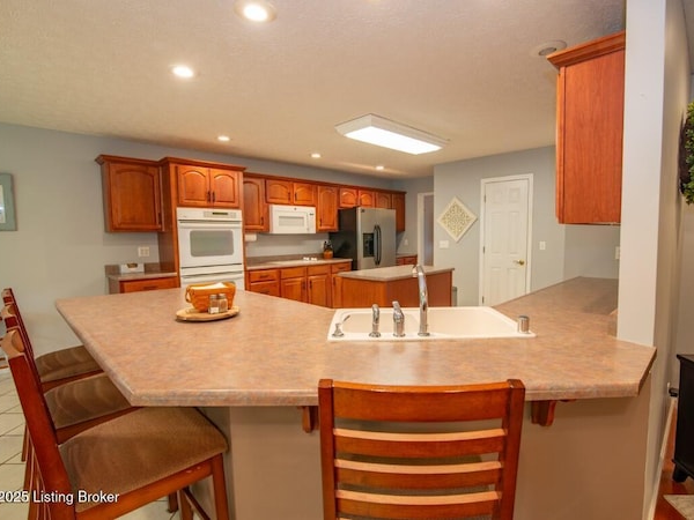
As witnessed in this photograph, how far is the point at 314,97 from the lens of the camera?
2.74 meters

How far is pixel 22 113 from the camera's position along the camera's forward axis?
10.0ft

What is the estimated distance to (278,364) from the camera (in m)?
1.08

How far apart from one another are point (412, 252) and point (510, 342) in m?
5.63

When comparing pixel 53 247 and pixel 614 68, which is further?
pixel 53 247

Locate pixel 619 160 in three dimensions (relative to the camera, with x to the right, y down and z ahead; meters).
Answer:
(1.03, -0.38, 1.31)

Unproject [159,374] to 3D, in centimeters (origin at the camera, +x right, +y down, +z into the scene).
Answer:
(-53, 33, 101)

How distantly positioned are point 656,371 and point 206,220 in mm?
3938

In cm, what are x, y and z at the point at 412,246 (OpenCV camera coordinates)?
(127, -26, 679)

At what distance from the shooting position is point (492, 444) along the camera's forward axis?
71 centimetres

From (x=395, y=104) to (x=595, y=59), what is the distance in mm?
1711

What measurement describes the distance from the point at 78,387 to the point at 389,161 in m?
4.54

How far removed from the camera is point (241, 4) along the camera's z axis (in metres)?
1.63

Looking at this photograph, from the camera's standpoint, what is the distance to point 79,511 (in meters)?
0.91

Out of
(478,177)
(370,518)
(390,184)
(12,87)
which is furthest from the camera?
(390,184)

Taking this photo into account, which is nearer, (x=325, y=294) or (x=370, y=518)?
(x=370, y=518)

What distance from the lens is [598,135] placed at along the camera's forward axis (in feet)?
4.46

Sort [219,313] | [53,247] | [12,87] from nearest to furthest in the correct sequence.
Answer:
[219,313]
[12,87]
[53,247]

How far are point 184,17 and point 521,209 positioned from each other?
427 cm

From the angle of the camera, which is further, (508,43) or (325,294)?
(325,294)

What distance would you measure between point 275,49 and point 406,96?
3.67 ft

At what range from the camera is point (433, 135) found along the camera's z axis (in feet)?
12.1

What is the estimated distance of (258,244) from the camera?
5.18 metres
